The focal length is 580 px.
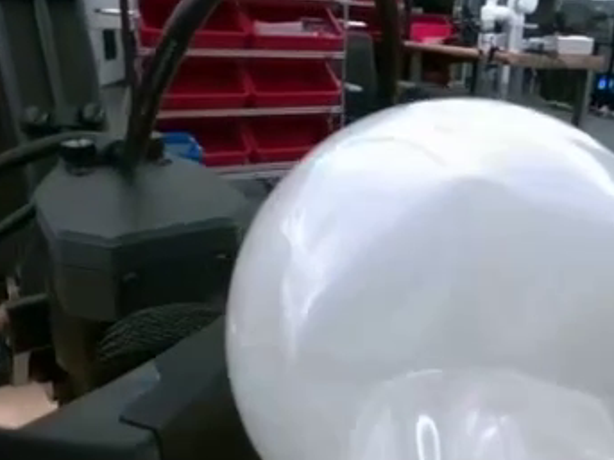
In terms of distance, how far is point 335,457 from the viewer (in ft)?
0.21

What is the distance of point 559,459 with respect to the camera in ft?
0.20

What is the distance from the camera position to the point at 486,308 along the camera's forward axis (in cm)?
6.2

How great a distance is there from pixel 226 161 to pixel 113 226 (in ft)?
10.23

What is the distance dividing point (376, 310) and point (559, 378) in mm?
22

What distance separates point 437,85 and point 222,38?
140.2 cm

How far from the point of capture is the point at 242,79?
313.9 cm

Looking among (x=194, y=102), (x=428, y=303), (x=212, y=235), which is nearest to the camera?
(x=428, y=303)

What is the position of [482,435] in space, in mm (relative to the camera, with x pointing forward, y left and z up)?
(61, -19, -22)

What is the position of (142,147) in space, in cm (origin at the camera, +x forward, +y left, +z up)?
(19.1, 5.1, 2.6)

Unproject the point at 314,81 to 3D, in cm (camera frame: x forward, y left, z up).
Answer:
(332.8, -5.0, 85.8)

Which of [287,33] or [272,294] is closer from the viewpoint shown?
[272,294]

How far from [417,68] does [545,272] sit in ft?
12.29

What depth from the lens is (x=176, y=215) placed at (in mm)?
178

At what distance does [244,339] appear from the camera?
72mm

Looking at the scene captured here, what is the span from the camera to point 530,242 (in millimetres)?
62

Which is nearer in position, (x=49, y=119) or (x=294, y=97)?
(x=49, y=119)

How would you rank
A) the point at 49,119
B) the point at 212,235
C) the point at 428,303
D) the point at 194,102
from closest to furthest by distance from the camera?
the point at 428,303 → the point at 212,235 → the point at 49,119 → the point at 194,102

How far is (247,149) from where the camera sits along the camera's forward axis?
327.4cm

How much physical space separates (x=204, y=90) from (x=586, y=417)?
3188 mm

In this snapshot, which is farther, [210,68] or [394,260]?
[210,68]

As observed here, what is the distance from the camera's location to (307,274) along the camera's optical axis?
0.218 ft
